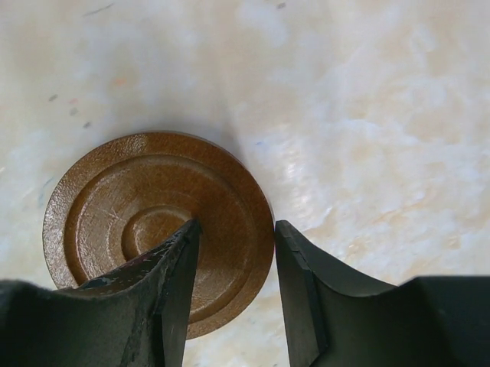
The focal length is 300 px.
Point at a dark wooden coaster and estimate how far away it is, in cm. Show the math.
Pixel: (140, 185)
Edge pixels: (57, 185), (268, 267)
Size in the image = √((268 − 57)² + (267 − 185)²) = 226 px
True size ≈ 10.7 cm
Distance from the camera = focal length × true size ÷ size in the image = 300 × 10.7 ÷ 226 = 14.2 cm
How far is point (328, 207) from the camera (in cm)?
16.2
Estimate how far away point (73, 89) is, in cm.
13.5
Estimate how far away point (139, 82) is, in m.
0.138
